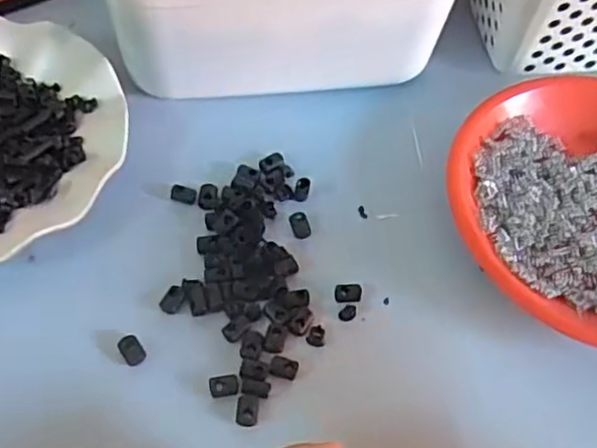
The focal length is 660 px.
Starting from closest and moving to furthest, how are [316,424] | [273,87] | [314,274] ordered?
[316,424] < [314,274] < [273,87]

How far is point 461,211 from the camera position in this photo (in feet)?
1.301

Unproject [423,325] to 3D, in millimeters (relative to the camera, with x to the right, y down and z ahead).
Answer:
(72, 59, 380)

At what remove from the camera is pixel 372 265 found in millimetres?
399

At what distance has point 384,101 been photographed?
1.523 feet

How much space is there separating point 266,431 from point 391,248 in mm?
134

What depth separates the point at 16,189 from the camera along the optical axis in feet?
1.241

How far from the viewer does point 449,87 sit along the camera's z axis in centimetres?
47.1

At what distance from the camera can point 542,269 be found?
1.287 ft

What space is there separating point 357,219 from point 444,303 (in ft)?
0.245

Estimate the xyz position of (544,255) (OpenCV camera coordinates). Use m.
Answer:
(0.148, 0.019, 0.397)

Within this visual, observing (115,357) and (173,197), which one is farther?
(173,197)

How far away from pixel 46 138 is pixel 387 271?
22.1 cm

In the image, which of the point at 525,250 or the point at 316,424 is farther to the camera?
the point at 525,250

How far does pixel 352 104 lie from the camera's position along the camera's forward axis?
46.0 centimetres

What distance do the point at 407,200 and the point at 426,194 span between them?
0.54 inches

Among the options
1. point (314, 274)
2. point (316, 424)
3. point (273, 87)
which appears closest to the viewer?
point (316, 424)

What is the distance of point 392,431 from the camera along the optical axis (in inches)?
13.85

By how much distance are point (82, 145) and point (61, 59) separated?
67 mm

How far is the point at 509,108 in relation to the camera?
439 millimetres

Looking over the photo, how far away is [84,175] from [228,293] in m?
0.113

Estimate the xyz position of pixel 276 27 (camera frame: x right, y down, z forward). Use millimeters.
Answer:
(-13, -116, 392)

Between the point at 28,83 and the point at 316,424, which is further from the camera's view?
the point at 28,83
